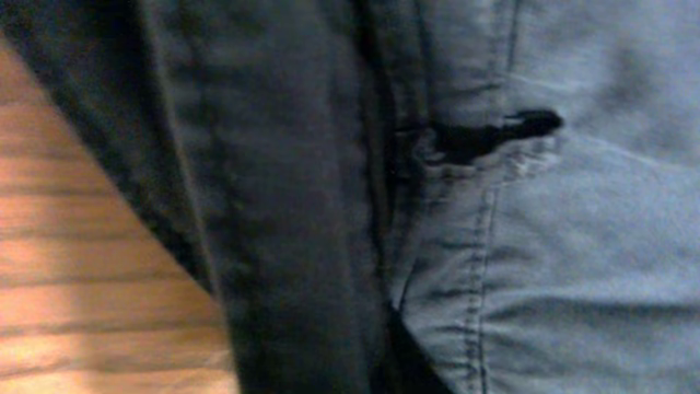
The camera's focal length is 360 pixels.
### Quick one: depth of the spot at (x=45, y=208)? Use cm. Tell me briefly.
That's 7.8 cm.

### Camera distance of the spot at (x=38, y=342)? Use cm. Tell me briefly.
It's roughly 8.2 cm from the lens.

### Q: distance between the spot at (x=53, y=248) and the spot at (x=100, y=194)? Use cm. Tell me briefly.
About 1.6 cm apart.

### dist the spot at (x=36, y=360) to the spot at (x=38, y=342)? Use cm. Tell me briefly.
approx 0.5 cm

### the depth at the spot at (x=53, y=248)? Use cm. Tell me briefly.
8.0 cm from the camera.

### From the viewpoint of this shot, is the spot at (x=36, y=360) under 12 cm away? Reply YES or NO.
YES.

